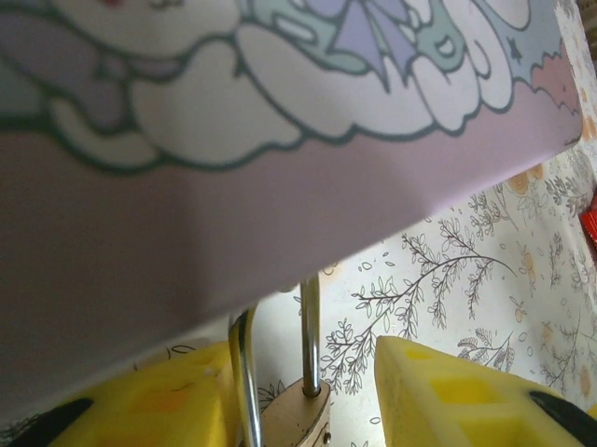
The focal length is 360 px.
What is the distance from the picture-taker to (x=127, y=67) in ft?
0.071

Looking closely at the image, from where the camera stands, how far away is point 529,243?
9.58 inches

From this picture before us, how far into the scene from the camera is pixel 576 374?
0.251 meters

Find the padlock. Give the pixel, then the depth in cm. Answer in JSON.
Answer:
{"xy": [300, 417], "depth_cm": 8.9}

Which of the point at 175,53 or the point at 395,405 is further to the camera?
the point at 395,405

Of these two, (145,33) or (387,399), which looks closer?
(145,33)

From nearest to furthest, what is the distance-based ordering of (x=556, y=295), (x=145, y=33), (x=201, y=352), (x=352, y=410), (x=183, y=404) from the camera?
(x=145, y=33) < (x=183, y=404) < (x=201, y=352) < (x=352, y=410) < (x=556, y=295)

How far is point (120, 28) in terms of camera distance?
0.022 m

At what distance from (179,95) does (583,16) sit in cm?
72.0

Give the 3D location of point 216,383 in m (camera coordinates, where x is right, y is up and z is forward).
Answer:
(-0.017, -0.031, 0.071)

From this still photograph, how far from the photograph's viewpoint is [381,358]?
3.31 inches

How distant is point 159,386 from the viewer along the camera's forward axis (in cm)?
7.1

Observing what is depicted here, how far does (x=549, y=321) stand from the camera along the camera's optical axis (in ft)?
0.789

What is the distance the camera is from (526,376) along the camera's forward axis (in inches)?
8.10

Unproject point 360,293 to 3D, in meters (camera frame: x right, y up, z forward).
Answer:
(0.022, -0.026, 0.136)

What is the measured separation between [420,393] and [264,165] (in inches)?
2.17

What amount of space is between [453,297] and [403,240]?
0.044m
